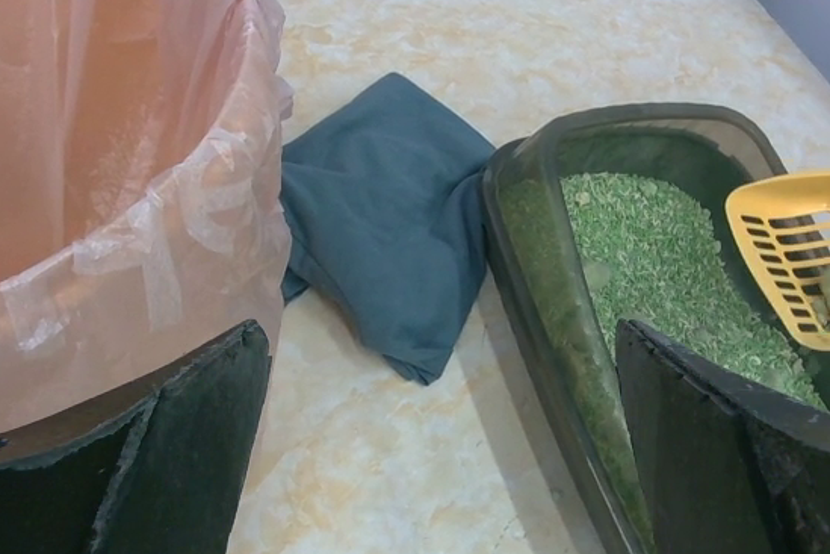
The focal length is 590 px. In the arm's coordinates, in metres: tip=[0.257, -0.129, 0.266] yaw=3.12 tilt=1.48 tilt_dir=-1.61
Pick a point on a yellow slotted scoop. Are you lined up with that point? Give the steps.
Yellow slotted scoop: at (799, 224)
Spot straight below the gripper: (348, 525)
Gap right in the image ≈ 0.229 m
Gap up in the image ≈ 0.143 m
Image right, in the arm's axes = (cos(yaw), sin(yaw)) = (cos(3.12), sin(3.12)) = (-1.000, 0.022)
Image up, in the arm's axes = (-sin(yaw), cos(yaw)) = (-0.022, -1.000)
Move = gap right × image right + gap up × image up = 0.229 × (-1.000, 0.022) + 0.143 × (-0.022, -1.000) = (-0.232, -0.138) m
Goal = tip + move = (0.257, -0.129) + (-0.232, -0.138) = (0.025, -0.267) m
Distance to move = √((-0.232)² + (-0.138)²) = 0.270 m
Lined up (within 0.02 m)? 0.270 ≥ 0.02, so no
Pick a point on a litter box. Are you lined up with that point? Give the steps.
Litter box: at (705, 149)
Spot straight below the gripper: (348, 525)
Gap right in the image ≈ 0.266 m
Gap up in the image ≈ 0.297 m
Image right, in the arm's axes = (cos(yaw), sin(yaw)) = (cos(3.12), sin(3.12)) = (-1.000, 0.022)
Image up, in the arm's axes = (-sin(yaw), cos(yaw)) = (-0.022, -1.000)
Move = gap right × image right + gap up × image up = 0.266 × (-1.000, 0.022) + 0.297 × (-0.022, -1.000) = (-0.273, -0.291) m
Goal = tip + move = (0.257, -0.129) + (-0.273, -0.291) = (-0.016, -0.420) m
Distance to move = √((-0.273)² + (-0.291)²) = 0.399 m
Lined up (within 0.02 m)? 0.399 ≥ 0.02, so no
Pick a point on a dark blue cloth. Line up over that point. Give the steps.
Dark blue cloth: at (381, 179)
Spot straight below the gripper: (348, 525)
Gap right in the image ≈ -0.002 m
Gap up in the image ≈ 0.235 m
Image right, in the arm's axes = (cos(yaw), sin(yaw)) = (cos(3.12), sin(3.12)) = (-1.000, 0.022)
Image up, in the arm's axes = (-sin(yaw), cos(yaw)) = (-0.022, -1.000)
Move = gap right × image right + gap up × image up = -0.002 × (-1.000, 0.022) + 0.235 × (-0.022, -1.000) = (-0.003, -0.235) m
Goal = tip + move = (0.257, -0.129) + (-0.003, -0.235) = (0.254, -0.364) m
Distance to move = √((-0.003)² + (-0.235)²) = 0.235 m
Lined up before the move (within 0.02 m)? 0.235 ≥ 0.02, so no
